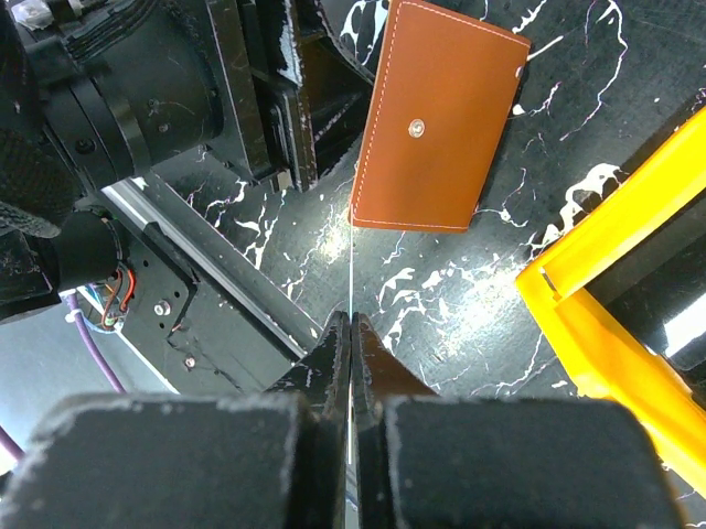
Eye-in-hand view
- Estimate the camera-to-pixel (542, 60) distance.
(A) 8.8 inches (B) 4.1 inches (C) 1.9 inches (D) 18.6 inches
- A
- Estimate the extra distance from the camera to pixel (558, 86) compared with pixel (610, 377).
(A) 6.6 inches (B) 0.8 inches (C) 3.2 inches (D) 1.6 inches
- D
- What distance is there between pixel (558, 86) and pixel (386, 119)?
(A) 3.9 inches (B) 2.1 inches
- A
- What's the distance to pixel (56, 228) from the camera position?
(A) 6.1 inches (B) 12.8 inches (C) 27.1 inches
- A
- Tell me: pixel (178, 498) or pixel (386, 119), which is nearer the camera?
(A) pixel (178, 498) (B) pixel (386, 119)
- A
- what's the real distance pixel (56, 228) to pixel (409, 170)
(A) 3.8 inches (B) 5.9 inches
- B
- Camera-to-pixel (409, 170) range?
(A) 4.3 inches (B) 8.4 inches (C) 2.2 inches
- B
